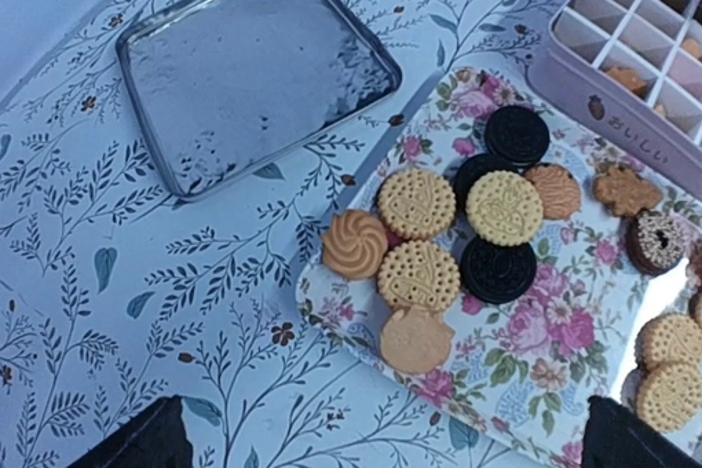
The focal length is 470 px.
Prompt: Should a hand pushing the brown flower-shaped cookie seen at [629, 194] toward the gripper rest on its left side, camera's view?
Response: no

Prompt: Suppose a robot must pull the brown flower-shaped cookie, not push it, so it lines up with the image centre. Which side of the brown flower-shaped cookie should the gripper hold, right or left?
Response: left

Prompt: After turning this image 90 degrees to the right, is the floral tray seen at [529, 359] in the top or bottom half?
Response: bottom

